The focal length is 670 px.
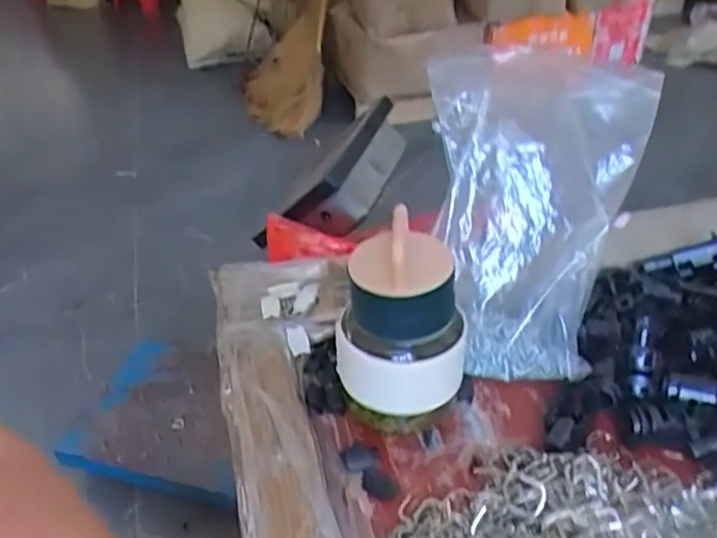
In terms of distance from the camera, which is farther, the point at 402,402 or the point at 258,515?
the point at 402,402

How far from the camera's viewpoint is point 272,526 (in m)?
0.35

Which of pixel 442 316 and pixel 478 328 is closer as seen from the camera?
pixel 442 316

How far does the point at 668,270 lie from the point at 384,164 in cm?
45.4

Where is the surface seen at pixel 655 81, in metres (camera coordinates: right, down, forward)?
(0.213, -0.134, 0.483)

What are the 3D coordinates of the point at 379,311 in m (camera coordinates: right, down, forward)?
(0.012, 0.024, 0.380)

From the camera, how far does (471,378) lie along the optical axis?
462 millimetres

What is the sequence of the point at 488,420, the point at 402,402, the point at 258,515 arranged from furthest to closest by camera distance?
1. the point at 488,420
2. the point at 402,402
3. the point at 258,515

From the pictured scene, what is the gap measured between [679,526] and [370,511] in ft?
0.52

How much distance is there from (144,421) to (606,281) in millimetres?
1011

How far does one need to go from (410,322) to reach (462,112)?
0.578 feet

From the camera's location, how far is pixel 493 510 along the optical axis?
0.34 m

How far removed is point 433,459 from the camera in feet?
1.33

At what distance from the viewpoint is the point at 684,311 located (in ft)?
1.55

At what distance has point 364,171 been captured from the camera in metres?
0.85

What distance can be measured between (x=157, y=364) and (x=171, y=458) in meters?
0.30

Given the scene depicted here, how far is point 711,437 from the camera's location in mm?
406

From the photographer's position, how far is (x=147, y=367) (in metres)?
1.43

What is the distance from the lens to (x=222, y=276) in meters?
0.55

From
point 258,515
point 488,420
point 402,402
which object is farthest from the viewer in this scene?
point 488,420

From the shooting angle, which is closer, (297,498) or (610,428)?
(297,498)

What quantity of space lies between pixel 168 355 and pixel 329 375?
105.4cm

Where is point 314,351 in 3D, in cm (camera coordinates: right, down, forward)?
(-3.2, 5.9, 48.0)
